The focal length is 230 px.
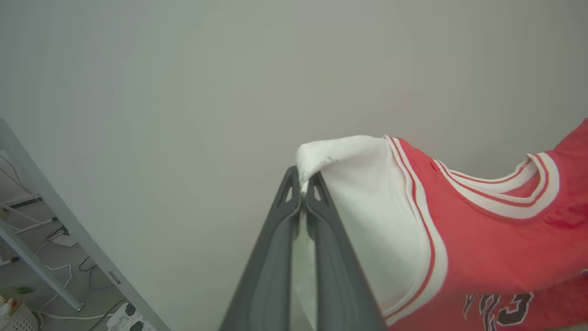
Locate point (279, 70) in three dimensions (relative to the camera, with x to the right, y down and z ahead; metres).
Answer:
(-0.024, -0.129, 0.332)

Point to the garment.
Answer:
[482,239]

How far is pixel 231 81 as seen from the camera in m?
0.327

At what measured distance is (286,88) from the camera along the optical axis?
13.40 inches

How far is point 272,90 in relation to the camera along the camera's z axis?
337mm

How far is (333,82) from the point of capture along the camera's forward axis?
1.170 feet

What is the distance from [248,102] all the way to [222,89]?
4.2cm

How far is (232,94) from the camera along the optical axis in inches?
13.02

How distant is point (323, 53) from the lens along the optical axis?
1.112 ft

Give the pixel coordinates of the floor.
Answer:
(54, 256)

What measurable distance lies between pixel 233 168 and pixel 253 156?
0.038 metres

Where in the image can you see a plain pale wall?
(183, 92)

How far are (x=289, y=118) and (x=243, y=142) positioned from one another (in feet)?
0.273

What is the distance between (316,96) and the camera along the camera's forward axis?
0.356 meters

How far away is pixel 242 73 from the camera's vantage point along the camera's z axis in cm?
32.5

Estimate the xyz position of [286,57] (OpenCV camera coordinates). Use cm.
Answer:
(-1.3, -14.8, 32.9)
